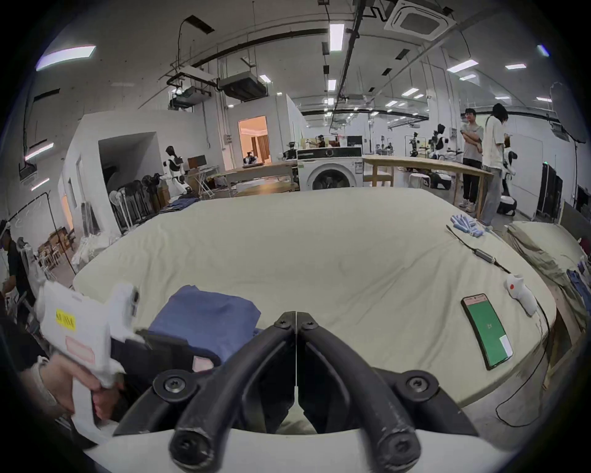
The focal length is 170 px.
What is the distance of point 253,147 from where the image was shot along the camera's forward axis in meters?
6.285

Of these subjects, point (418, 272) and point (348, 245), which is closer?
point (418, 272)

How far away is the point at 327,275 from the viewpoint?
0.368 meters

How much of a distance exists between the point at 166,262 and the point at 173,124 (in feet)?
19.535

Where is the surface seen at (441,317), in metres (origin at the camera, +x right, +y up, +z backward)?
(0.256, -0.142, -0.215)

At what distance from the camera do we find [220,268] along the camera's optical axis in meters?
0.428

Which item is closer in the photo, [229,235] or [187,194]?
[229,235]

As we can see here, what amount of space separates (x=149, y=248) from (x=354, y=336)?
0.810m

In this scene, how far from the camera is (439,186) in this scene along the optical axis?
3.020 meters

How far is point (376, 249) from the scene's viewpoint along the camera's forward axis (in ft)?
1.417

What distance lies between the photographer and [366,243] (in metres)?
0.465

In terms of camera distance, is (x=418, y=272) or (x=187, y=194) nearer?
(x=418, y=272)

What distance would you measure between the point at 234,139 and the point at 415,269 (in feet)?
23.381

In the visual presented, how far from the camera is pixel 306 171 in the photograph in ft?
4.919

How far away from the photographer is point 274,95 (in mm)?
5171

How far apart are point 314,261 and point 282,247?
0.117 m

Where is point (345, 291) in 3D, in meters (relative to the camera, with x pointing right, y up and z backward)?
(0.096, -0.107, -0.319)

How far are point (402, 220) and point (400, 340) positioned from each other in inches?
19.32

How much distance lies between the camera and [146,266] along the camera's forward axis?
1.499 ft

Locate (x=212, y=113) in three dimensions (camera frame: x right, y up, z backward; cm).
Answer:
(-290.8, 431.1, -468.5)

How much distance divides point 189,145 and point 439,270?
257.49 inches

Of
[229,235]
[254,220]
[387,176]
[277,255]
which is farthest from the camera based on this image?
[387,176]

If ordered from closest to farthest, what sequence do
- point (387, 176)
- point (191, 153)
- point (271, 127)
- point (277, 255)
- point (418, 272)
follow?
point (418, 272) → point (277, 255) → point (387, 176) → point (191, 153) → point (271, 127)
